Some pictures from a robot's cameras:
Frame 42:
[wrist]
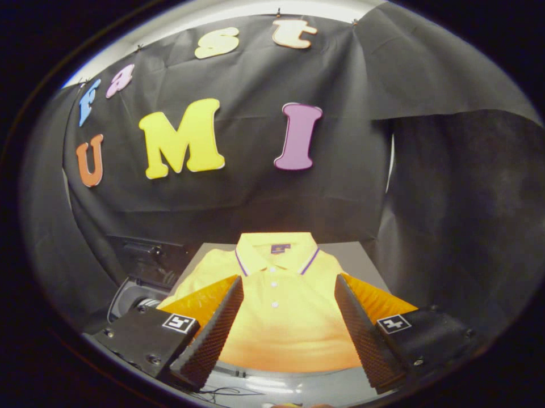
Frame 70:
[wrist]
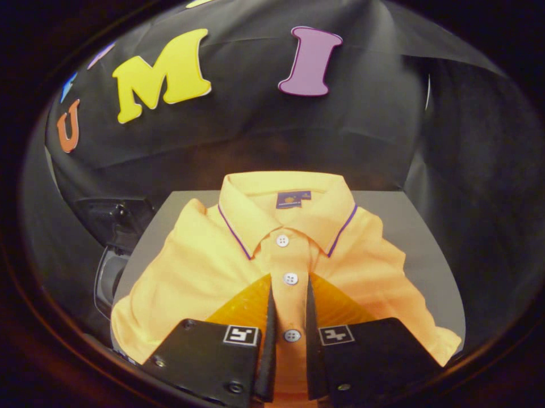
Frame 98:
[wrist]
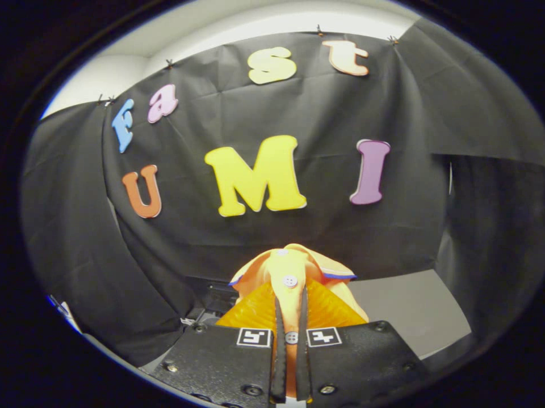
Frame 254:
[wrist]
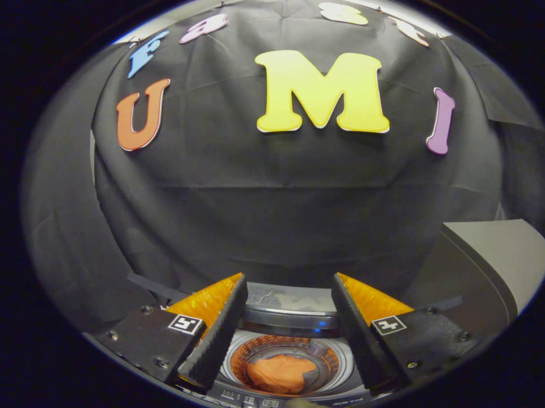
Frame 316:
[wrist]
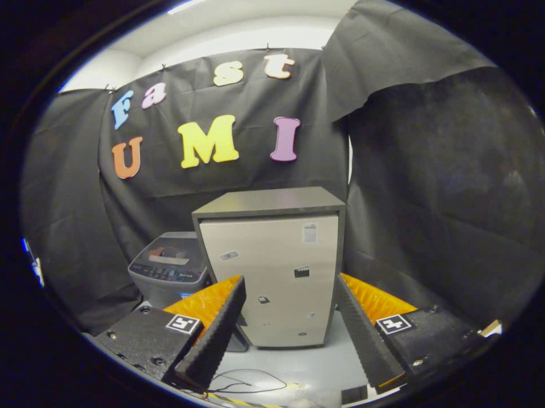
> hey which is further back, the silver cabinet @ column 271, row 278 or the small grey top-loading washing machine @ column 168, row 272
The small grey top-loading washing machine is further away.
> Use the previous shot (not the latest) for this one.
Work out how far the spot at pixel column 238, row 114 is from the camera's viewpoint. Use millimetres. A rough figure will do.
I'd say 446mm.
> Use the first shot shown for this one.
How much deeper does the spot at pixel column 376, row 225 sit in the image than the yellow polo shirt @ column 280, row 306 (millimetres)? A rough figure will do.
Something like 420mm.
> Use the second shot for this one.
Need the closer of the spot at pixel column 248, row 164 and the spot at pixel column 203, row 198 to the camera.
Closer: the spot at pixel column 203, row 198
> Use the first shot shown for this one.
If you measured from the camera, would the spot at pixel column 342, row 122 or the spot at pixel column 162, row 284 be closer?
That's the spot at pixel column 162, row 284.
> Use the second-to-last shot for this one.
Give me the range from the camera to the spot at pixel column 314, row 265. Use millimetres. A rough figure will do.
Estimated at 651mm.
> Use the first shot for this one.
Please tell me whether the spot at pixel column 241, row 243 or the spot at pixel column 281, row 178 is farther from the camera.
The spot at pixel column 281, row 178 is further.
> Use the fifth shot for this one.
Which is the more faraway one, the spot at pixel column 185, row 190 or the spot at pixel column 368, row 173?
The spot at pixel column 185, row 190 is more distant.
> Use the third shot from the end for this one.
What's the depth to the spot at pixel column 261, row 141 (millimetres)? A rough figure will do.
Maybe 634mm.
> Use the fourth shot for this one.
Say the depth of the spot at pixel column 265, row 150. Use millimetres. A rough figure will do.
483mm from the camera.
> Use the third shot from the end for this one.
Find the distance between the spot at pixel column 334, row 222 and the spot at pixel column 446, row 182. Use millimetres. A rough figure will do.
529mm or so.
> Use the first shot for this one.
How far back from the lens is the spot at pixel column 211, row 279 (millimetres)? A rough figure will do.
Looks like 276mm.
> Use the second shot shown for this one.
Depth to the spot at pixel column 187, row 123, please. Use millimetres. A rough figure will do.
465mm from the camera.
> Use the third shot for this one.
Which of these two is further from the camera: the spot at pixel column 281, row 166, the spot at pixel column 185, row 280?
The spot at pixel column 185, row 280.
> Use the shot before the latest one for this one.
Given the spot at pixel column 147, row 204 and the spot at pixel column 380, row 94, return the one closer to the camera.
The nearer one is the spot at pixel column 380, row 94.
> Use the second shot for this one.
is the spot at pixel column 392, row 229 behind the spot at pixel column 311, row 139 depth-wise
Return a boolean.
False
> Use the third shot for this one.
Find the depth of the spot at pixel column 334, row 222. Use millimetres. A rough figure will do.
715mm or so.
